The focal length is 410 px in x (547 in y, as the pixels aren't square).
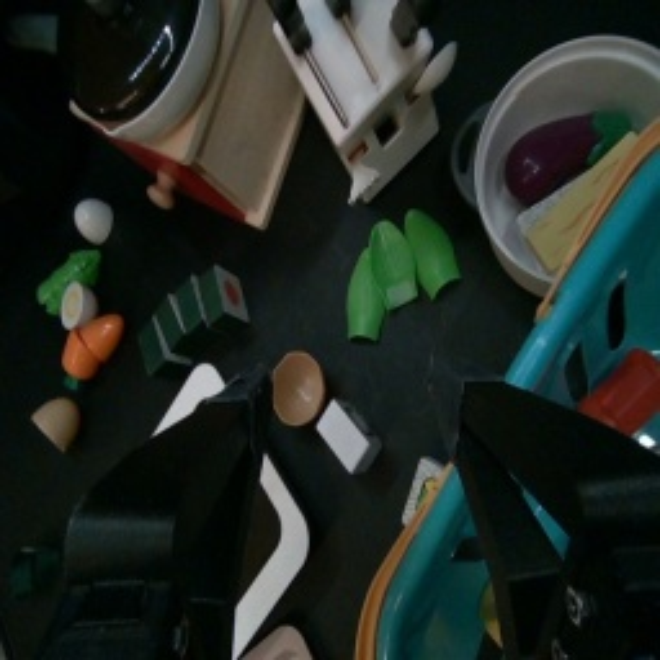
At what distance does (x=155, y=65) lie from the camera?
264 millimetres

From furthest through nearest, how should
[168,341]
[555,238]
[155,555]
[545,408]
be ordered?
[168,341] > [555,238] > [545,408] > [155,555]

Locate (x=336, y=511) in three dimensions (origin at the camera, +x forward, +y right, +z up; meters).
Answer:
(0.314, 0.003, -0.107)

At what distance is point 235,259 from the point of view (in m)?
0.387

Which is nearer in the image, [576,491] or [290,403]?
[576,491]

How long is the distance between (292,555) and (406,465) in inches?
3.96

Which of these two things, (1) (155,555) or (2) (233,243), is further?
(2) (233,243)

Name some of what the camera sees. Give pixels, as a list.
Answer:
- pot (501, 225)

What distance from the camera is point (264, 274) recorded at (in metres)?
0.372

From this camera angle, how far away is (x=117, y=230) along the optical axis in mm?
461

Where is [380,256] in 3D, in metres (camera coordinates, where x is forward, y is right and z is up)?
(0.320, 0.038, 0.042)

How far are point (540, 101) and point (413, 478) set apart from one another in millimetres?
213

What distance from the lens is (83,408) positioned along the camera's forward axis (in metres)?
0.434

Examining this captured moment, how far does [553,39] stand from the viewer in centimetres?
30.8

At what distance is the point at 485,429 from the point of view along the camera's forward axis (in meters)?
0.104

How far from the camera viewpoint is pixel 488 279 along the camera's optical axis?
0.299m

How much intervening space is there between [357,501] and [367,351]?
0.286ft

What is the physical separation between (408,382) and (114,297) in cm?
33.3
